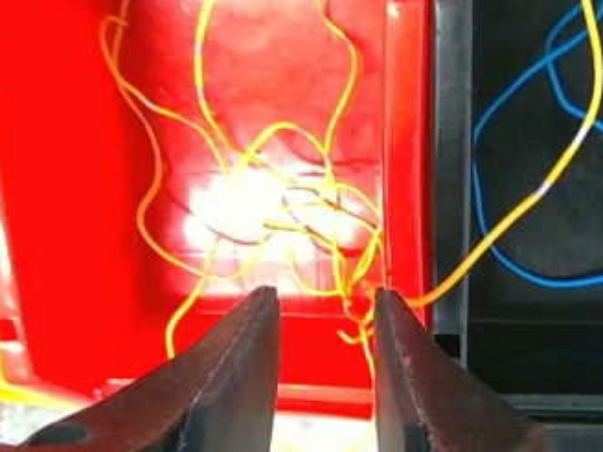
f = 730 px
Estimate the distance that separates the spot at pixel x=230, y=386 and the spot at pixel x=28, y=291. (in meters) 0.132
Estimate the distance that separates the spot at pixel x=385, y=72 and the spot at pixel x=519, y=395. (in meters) 0.115
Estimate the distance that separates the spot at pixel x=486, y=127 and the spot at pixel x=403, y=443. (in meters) 0.184
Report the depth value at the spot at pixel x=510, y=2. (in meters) 0.226
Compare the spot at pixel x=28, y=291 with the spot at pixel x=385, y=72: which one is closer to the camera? spot at pixel x=385, y=72
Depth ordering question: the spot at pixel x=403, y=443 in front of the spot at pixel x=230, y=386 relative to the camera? yep
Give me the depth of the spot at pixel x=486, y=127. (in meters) 0.240
